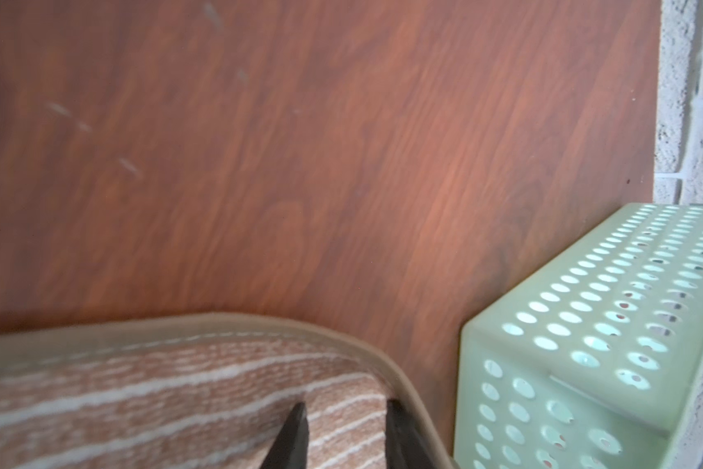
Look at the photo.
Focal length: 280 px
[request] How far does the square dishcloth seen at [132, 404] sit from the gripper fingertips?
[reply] 6.2 centimeters
